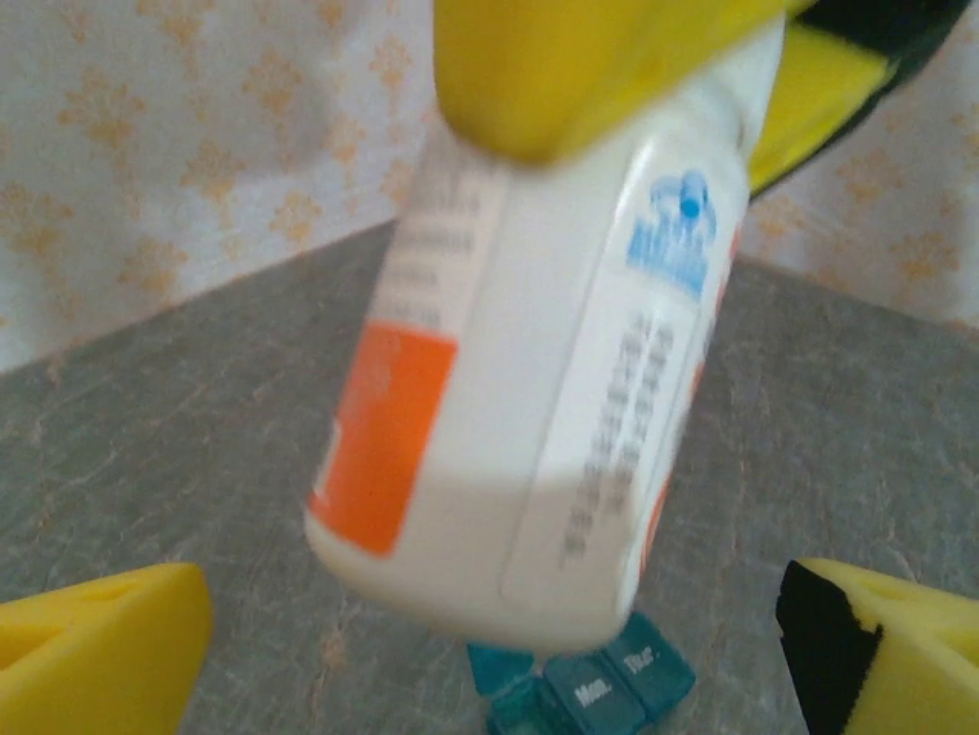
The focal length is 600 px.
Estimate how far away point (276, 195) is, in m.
0.567
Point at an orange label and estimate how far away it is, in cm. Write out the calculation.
Location: (403, 366)
Edges: (348, 539), (412, 331)
Apparent size = √((412 - 348)² + (539 - 331)²) = 218 px
Actual size ≈ 2.3 cm
Distance from the camera = focal length · actual size / apparent size = 600 · 2.3 / 218 = 6.3 cm
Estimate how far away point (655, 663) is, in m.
0.260
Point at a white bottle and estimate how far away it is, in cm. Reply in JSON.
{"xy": [491, 489], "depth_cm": 6.1}
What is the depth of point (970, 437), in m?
0.425
